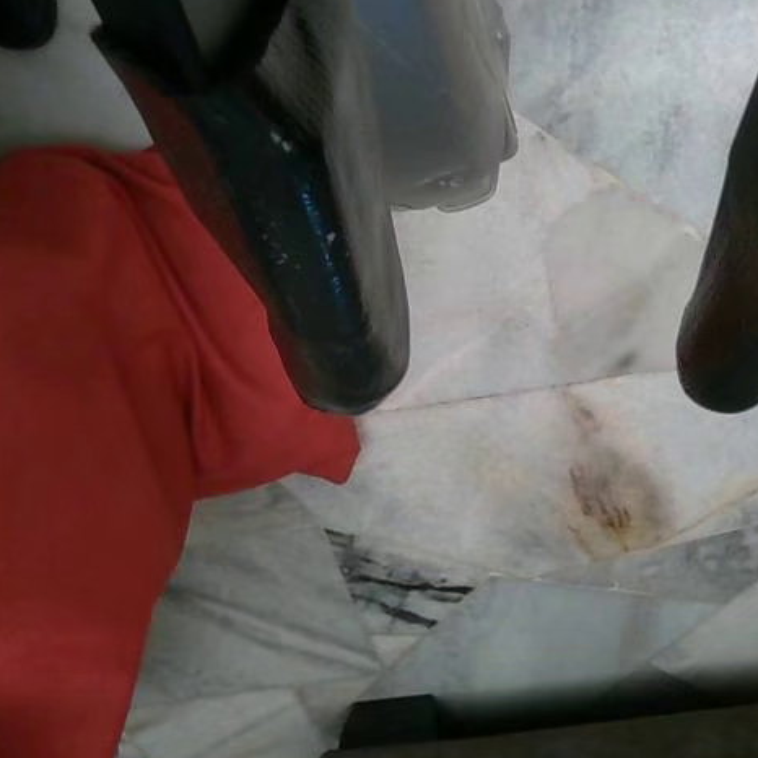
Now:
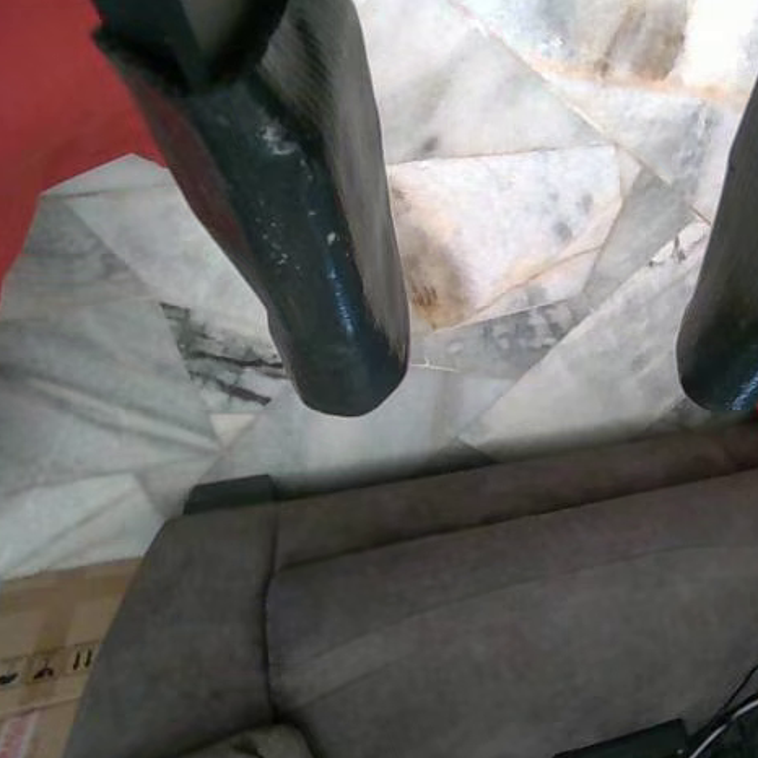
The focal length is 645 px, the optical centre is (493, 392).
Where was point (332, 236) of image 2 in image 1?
on the gripper
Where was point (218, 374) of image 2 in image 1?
[382, 597]
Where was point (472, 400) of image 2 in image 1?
[669, 625]
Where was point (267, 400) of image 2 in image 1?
[433, 623]
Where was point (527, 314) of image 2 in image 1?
[741, 534]
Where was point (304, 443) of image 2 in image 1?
[472, 665]
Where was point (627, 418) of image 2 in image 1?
out of view
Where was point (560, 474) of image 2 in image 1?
out of view
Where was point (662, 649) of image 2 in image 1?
out of view
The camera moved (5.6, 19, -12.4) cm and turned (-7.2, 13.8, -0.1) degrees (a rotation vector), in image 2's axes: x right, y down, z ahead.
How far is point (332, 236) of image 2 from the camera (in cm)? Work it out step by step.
Match in image 1: it moves with the camera, so can't triangulate
Depth by eye: about 6.0 cm
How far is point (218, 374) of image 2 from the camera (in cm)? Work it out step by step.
Match in image 1: (382, 597)
Lens distortion: small
Without the rotation = (382, 597) rotated by (7.2, -13.8, 0.1) degrees = (218, 522)
Shift in y = 522 - 374 = 148 px
Pixels from centre = 522 - 392 = 130 px
Depth = (focal length * move down - pixels from centre * move ahead) / shift = (645 * 19 - 130 * (-12.4)) / 148 = (12255 - (-1612)) / 148 = 13867 / 148 = 93.7 cm
